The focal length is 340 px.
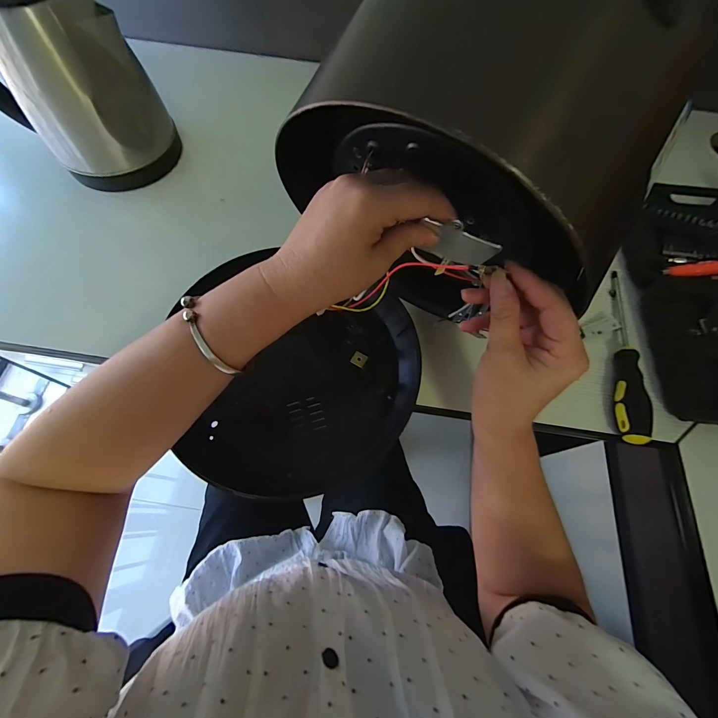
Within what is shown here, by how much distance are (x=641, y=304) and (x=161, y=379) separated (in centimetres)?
51.8

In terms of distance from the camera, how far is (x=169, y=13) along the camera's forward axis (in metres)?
0.750

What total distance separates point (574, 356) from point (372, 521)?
0.387 m

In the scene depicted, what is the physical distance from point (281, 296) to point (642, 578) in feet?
1.714

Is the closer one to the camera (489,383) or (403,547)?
(489,383)

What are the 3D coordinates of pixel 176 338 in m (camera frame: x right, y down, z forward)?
(-0.113, -0.012, 0.211)

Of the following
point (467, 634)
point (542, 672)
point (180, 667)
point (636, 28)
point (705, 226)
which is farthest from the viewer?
point (705, 226)

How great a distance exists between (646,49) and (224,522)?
626 millimetres

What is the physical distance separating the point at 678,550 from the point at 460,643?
267 millimetres

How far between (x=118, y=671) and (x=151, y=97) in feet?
1.883

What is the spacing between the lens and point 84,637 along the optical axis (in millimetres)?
178

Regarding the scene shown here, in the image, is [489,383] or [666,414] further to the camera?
[666,414]

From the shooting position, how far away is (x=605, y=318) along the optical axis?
40.6 centimetres

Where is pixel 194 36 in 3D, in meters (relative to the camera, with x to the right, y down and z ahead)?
(-0.386, -0.758, 0.802)

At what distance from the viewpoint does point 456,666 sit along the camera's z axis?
0.718ft

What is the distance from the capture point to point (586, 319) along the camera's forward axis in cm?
41.5

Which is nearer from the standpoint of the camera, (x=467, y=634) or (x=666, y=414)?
(x=467, y=634)

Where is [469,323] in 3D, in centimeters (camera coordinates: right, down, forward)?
(8.5, -2.7, 26.2)

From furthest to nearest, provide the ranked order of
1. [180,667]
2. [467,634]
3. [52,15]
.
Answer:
[52,15] → [467,634] → [180,667]

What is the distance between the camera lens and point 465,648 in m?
0.237

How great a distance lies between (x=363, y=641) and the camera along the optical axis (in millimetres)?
228

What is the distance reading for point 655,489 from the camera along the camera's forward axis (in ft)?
1.252

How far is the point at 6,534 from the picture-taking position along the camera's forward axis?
0.621 ft
